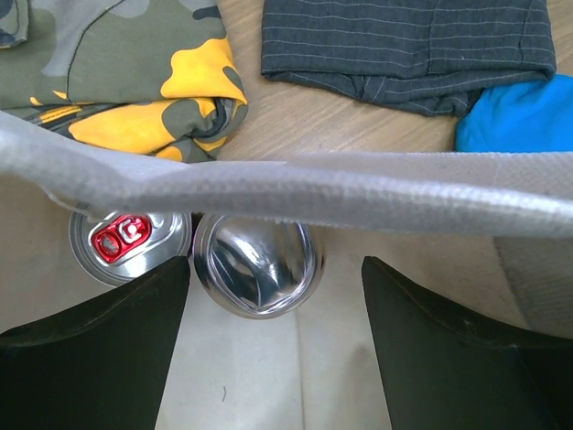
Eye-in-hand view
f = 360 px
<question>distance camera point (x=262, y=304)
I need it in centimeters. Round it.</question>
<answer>Estimated at 14 cm.</answer>
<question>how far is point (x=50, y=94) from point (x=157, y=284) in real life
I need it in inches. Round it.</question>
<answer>9 in or so.</answer>
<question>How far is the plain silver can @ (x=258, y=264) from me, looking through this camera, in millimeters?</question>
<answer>Looks like 142 mm.</answer>
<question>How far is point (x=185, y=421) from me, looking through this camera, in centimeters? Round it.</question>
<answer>Estimated at 28 cm.</answer>
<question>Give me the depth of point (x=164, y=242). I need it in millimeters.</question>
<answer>Looks like 155 mm.</answer>
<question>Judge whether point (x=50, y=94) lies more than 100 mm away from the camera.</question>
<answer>Yep.</answer>
